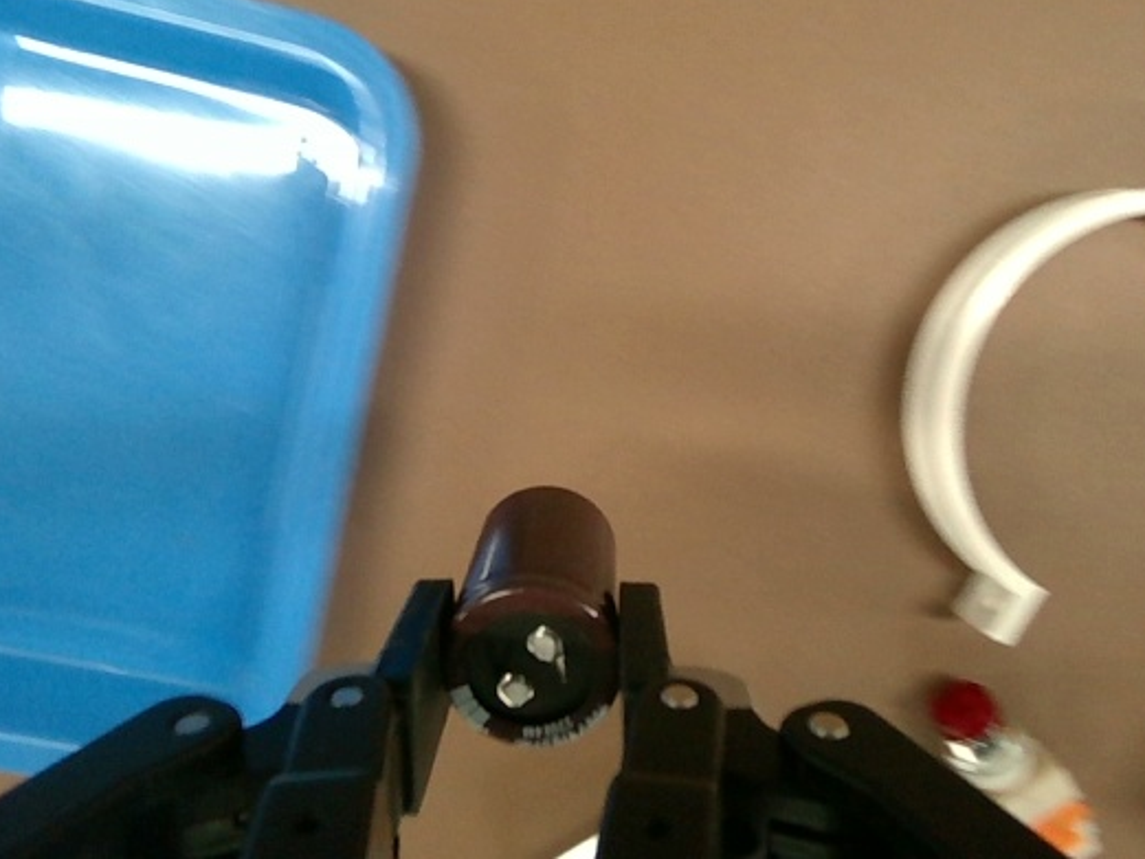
I want to know how far the capacitor is from the camera. Report lengths in mm. Just the number.
141
What is the true length of the capacitor, not its size in pixels? Report lengths in mm. Just the number.
50
Before I do anything, I need to know how wide the capacitor is. Report lengths in mm. Just the number.
27
